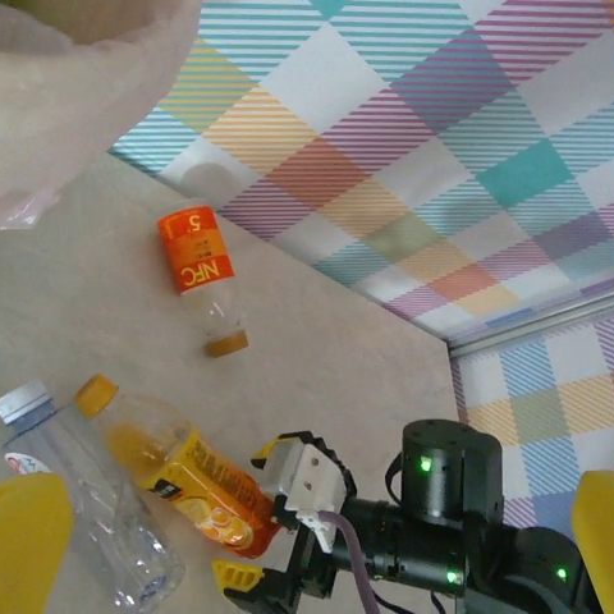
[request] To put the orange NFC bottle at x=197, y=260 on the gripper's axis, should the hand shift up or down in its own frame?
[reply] down
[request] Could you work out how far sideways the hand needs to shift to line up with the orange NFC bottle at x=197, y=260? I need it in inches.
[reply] 4.5in to the left
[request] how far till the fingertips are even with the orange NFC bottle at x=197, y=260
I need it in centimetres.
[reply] 39.4cm
